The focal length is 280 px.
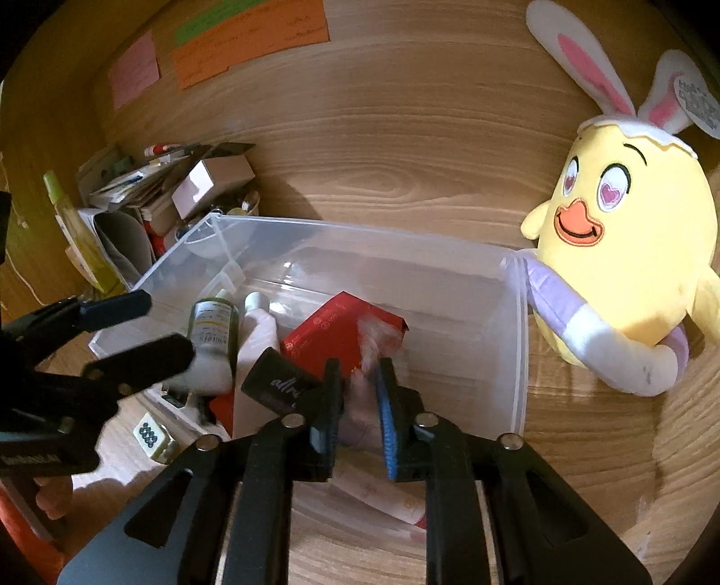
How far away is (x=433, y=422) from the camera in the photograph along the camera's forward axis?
0.254 feet

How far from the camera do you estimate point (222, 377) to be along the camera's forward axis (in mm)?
153

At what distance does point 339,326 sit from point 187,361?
9.8 centimetres

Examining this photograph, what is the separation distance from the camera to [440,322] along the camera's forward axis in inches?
8.25

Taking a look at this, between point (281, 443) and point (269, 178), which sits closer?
point (281, 443)

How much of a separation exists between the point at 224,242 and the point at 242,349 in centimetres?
12.5

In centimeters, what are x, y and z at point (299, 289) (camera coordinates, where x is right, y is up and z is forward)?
(-5.1, 0.9, 25.4)

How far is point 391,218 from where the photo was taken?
28.8cm

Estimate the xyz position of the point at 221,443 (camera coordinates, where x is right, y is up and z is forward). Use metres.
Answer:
(-0.039, -0.042, 0.067)

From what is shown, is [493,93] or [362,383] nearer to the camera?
[362,383]

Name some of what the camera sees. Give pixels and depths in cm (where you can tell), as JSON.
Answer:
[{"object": "red box", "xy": [341, 333], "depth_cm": 17.4}, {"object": "clear plastic bin", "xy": [513, 341]}, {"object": "yellow plush chick", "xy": [630, 251]}]

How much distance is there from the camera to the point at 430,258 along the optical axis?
176mm

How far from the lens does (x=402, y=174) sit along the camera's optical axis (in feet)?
0.82

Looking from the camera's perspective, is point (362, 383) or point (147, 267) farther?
point (147, 267)

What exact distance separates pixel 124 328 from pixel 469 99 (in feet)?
1.09

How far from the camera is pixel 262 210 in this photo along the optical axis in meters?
0.33

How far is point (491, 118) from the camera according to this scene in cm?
17.8

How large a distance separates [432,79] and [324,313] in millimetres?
211
